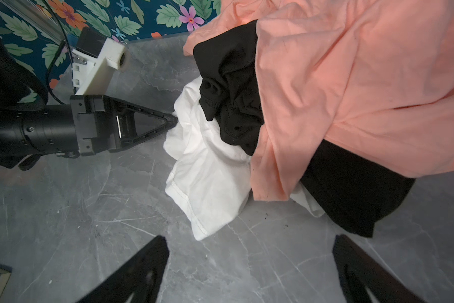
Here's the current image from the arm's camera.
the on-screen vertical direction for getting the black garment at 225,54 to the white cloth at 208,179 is down
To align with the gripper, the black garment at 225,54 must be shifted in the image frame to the right.
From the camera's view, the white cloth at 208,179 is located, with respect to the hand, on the left.
